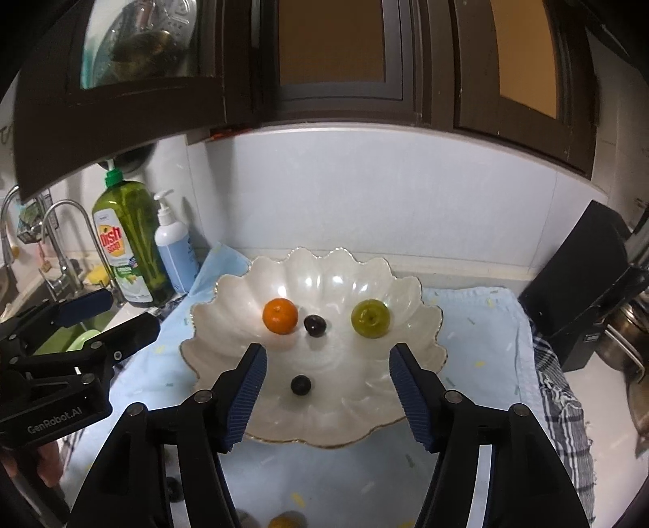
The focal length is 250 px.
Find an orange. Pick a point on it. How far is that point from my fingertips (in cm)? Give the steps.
Where the fingertips would meet: pixel (330, 348), depth ≈ 12.9 cm
Orange: pixel (280, 312), depth ≈ 30.3 cm
Forward = object depth - fingertip depth = 30.3 - 12.9 = 17.4 cm
Right of the fingertips ≈ -6.0 cm
Down from the fingertips ≈ 0.4 cm
Straight-line distance = √(forward² + right² + down²) = √(17.4² + (-6.0)² + 0.4²) = 18.4 cm
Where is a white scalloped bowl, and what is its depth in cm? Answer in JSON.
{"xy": [352, 398], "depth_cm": 23.8}
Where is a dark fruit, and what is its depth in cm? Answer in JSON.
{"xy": [314, 323], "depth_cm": 30.4}
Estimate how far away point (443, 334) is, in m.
0.308
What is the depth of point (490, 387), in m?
0.235
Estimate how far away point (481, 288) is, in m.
0.343
